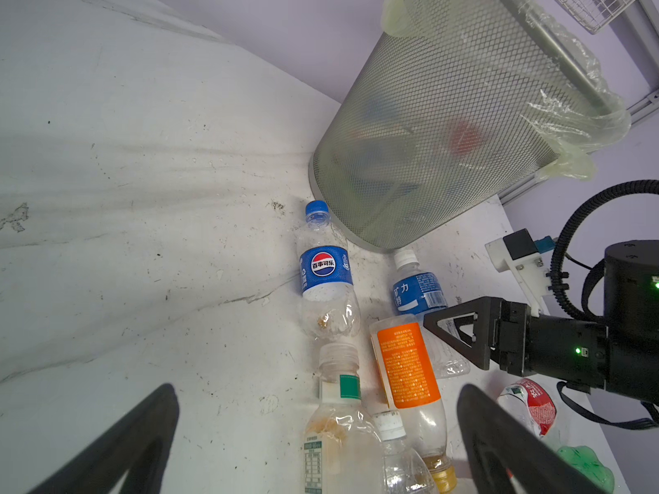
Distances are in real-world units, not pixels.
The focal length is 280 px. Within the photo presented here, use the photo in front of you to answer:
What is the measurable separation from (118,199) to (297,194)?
0.698 feet

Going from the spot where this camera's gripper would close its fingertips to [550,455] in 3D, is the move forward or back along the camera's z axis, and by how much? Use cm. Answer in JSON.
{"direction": "back", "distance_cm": 2.8}

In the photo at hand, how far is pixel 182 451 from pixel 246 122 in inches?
14.97

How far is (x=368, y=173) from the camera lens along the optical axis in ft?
1.123

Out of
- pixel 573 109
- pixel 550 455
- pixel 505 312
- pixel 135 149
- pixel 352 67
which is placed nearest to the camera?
pixel 550 455

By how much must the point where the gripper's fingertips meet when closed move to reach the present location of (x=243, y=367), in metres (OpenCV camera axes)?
(-0.078, 0.057, 0.168)

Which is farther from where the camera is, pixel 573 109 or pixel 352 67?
pixel 352 67

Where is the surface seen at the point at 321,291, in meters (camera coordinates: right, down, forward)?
(-0.010, 0.043, 0.292)

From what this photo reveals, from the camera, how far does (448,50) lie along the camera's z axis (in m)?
0.233

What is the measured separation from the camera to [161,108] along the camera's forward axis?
1.119 feet

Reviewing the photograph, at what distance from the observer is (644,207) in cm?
64.0

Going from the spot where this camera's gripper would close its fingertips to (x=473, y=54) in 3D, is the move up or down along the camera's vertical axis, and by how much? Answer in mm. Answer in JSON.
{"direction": "up", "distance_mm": 193}

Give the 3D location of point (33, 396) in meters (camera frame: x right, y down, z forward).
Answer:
(-0.202, 0.096, 0.183)

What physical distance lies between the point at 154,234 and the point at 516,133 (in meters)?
0.348

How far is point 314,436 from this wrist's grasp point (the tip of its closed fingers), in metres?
0.176

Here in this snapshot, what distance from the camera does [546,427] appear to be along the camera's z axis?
40.9 cm

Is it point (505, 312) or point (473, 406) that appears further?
point (505, 312)

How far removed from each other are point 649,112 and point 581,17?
1.563 feet

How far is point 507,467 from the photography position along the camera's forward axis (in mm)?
76

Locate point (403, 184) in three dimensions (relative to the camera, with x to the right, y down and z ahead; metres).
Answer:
(0.085, -0.068, 0.326)

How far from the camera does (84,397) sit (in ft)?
0.645

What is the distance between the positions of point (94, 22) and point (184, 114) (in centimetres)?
15.7

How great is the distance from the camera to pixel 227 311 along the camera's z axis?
27.8 cm

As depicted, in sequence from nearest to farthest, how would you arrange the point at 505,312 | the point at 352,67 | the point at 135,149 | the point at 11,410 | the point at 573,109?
the point at 11,410 < the point at 573,109 < the point at 505,312 < the point at 135,149 < the point at 352,67

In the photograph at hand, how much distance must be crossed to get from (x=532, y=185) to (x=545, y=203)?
63mm

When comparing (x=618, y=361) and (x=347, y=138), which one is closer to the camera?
(x=618, y=361)

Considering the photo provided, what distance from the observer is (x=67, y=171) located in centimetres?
25.3
